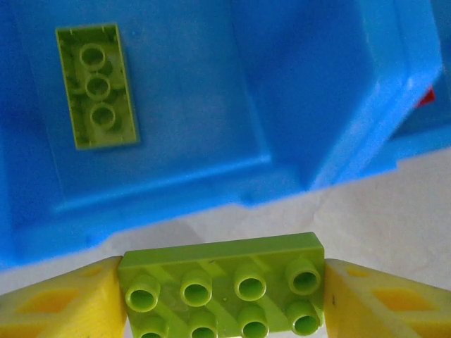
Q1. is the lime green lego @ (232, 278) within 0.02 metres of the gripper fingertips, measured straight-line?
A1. yes

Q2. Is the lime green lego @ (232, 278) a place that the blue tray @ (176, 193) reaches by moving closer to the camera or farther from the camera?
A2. closer

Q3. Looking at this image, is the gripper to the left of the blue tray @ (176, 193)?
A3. no

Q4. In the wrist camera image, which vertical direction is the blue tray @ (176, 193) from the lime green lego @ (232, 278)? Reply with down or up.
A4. up

